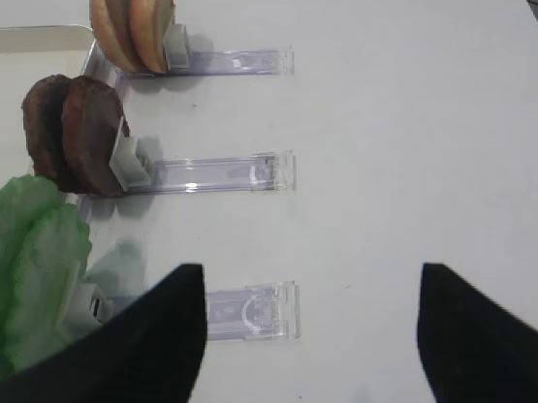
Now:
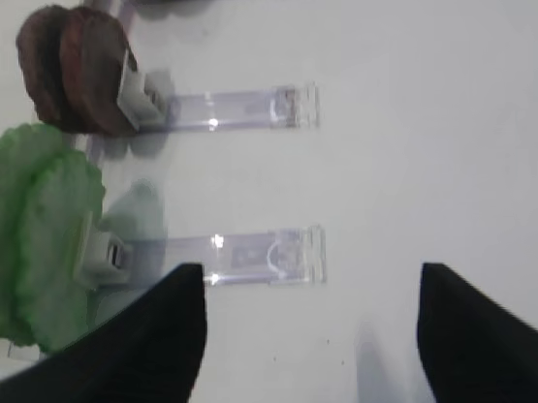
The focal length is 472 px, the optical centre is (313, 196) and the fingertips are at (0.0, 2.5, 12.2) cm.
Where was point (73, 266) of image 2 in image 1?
[56, 316]
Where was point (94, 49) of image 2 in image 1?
[93, 114]
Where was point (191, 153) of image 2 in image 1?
[175, 214]
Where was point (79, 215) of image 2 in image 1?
[66, 266]
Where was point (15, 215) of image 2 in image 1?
[12, 256]
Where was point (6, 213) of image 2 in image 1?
[4, 253]
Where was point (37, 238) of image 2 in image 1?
[29, 280]
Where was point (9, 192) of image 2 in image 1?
[9, 235]
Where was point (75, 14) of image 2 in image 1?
[78, 82]
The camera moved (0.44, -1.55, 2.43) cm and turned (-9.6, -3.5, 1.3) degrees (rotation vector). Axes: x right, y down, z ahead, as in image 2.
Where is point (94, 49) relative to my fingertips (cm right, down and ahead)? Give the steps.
Same point in image 1: (93, 114)
Lens distortion: small
Corrected for the turn = (93, 114) rotated by (9.6, 3.5, -1.3) degrees = (116, 38)
Shift in x = 116 - 94 = 22 px
Pixels from centre = 116 - 313 = -197 px
Depth = (focal length * move right - pixels from centre * move ahead) / shift = (472 * 0.44 - (-197) * 2.43) / 22 = (207.68 - (-478.71)) / 22 = 686.39 / 22 = 31.2 cm
Right of the camera: about -14.3 cm
Down from the camera: about -9.6 cm
Offset = (right, down, depth) - fingertips = (-14.3, -9.6, 31.2) - (0.0, 2.5, 12.2) = (-14.3, -12.1, 19.0) cm
Between the fingers? no
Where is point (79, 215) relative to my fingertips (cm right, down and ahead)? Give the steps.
Same point in image 1: (66, 266)
Lens distortion: small
Corrected for the turn = (66, 266) rotated by (9.6, 3.5, -1.3) degrees = (105, 191)
Shift in x = 105 - 79 = 26 px
Pixels from centre = 105 - 313 = -208 px
Depth = (focal length * move right - pixels from centre * move ahead) / shift = (472 * 0.44 - (-208) * 2.43) / 26 = (207.68 - (-505.44)) / 26 = 713.12 / 26 = 27.4 cm
Right of the camera = (x - centre x) * depth / focal length = (79 - 313) * 27.4 / 472 = -13.6 cm
Down from the camera = (y - centre y) * depth / focal length = (215 - 196) * 27.4 / 472 = 1.1 cm
Offset = (right, down, depth) - fingertips = (-13.6, 1.1, 27.4) - (0.0, 2.5, 12.2) = (-13.6, -1.4, 15.2) cm
Between the fingers? no
